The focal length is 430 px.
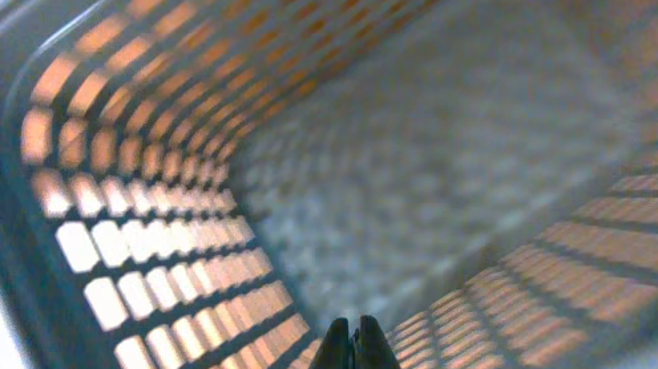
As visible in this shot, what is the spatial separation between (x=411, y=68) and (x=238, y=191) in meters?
0.21

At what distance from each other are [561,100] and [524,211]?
11.0 cm

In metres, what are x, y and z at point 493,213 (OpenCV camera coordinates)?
(0.153, 0.026, 0.390)

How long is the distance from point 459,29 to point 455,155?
0.411ft

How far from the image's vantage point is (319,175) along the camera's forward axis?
1.415 feet

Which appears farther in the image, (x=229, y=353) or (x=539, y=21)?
(x=539, y=21)

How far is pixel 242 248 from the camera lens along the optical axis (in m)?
0.39

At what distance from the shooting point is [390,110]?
1.387 ft

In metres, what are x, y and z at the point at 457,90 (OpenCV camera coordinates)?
(0.125, -0.090, 0.410)

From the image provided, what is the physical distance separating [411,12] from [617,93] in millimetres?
202

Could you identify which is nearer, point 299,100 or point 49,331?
point 49,331

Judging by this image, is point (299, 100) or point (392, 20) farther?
point (299, 100)

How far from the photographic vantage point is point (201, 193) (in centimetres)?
38.9

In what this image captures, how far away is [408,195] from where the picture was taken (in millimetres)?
409

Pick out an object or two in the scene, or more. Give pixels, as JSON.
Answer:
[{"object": "grey basket", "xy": [132, 279]}]

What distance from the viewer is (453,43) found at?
415 millimetres

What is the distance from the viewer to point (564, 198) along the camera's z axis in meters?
0.38

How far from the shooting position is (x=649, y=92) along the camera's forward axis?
347 mm
